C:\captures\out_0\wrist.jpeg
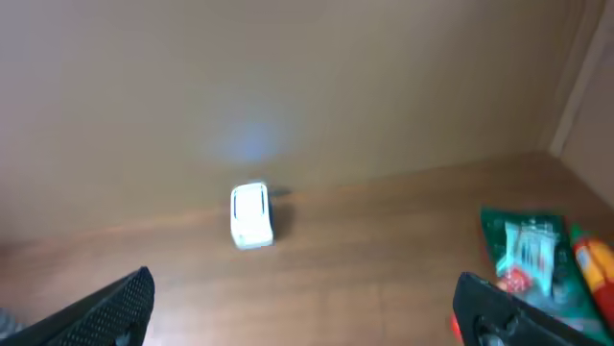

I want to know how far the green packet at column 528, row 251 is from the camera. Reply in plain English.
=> The distance between the lens and the green packet at column 528, row 251 is 54.8 cm.
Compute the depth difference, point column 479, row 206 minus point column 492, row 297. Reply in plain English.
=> Point column 479, row 206 is farther from the camera than point column 492, row 297 by 60.9 cm.
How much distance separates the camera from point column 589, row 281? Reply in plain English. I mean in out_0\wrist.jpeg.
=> The scene depth at point column 589, row 281 is 50.7 cm.
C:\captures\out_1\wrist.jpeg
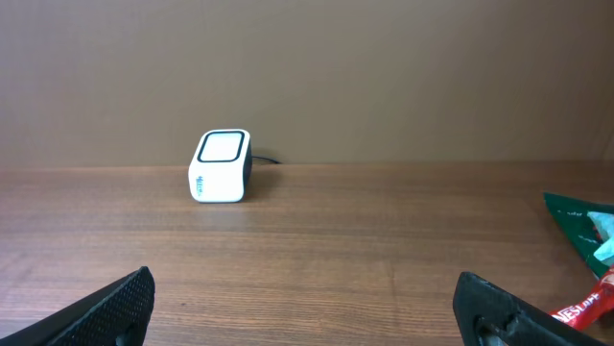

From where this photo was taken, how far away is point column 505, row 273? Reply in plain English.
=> Measured from the camera, point column 505, row 273 is 34.8 cm away.
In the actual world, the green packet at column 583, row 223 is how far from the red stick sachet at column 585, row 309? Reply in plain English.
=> The Euclidean distance from the green packet at column 583, row 223 to the red stick sachet at column 585, row 309 measures 17.2 cm.
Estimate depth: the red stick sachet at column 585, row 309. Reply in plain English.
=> The range from the camera to the red stick sachet at column 585, row 309 is 27.5 cm.
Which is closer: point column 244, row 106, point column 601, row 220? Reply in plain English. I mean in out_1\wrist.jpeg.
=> Depth-wise, of point column 244, row 106 and point column 601, row 220, the nearer is point column 601, row 220.
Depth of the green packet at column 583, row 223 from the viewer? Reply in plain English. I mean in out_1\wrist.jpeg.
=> The photo places the green packet at column 583, row 223 at a depth of 39.6 cm.
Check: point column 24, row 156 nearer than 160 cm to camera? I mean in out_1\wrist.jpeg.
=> Yes
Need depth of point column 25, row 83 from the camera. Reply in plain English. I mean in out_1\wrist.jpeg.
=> The depth of point column 25, row 83 is 60.7 cm.
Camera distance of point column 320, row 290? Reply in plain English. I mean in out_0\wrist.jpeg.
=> The scene depth at point column 320, row 290 is 60.7 cm.
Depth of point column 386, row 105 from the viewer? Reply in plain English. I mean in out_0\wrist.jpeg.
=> From where the picture was taken, point column 386, row 105 is about 68.1 cm away.
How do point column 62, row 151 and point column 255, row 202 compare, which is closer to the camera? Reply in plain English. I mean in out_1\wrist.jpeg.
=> Between point column 62, row 151 and point column 255, row 202, the one that comes first in depth is point column 255, row 202.
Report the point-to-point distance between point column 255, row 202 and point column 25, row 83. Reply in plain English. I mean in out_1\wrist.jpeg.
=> Measured in 3D, the distance from point column 255, row 202 to point column 25, row 83 is 52.8 cm.
